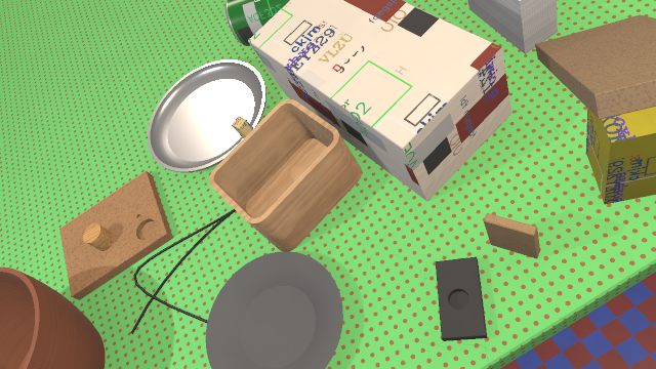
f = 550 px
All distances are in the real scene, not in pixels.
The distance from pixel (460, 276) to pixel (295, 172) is 21.8 cm.
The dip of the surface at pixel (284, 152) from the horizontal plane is 90°.
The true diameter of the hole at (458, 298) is 1.8 cm.
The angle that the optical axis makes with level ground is 54°.
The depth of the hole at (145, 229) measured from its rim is 0.7 cm.
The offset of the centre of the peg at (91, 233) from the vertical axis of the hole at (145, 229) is 5.5 cm.
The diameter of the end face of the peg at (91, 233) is 2.4 cm.
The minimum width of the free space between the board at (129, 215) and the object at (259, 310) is 11.0 cm.
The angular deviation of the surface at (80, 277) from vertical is 90°.
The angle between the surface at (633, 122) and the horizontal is 0°.
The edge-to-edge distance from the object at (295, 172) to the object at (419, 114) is 1.3 cm.
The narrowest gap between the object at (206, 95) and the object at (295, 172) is 5.0 cm.
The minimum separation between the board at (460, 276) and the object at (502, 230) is 1.8 cm.
